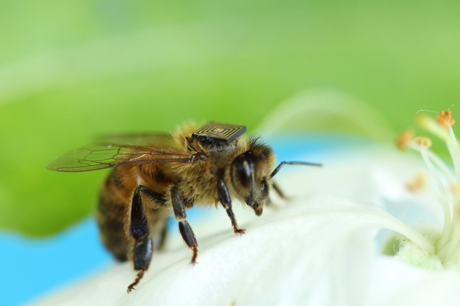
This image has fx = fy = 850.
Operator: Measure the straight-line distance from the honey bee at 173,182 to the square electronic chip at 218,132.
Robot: 4 mm
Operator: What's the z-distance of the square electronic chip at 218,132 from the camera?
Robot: 43 mm
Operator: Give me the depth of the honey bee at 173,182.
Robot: 44 mm
